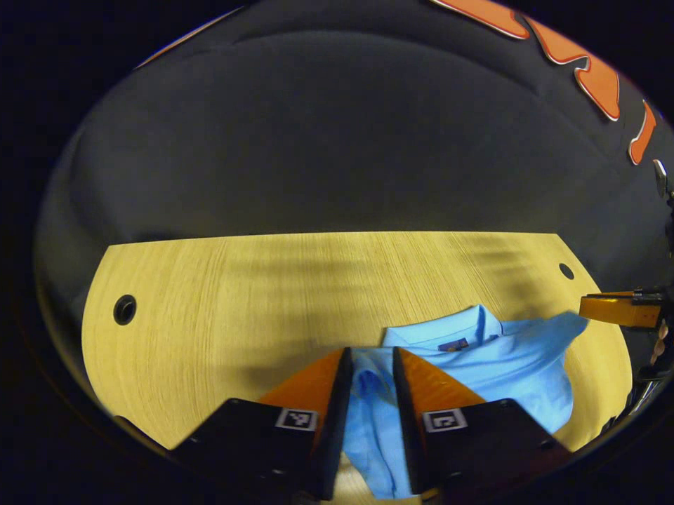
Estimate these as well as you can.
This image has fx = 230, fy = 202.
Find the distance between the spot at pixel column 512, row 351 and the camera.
I'd say 19.4cm.

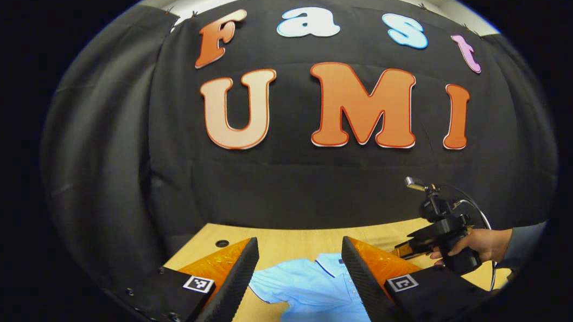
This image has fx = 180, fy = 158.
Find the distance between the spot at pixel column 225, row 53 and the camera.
I'd say 54.7cm.

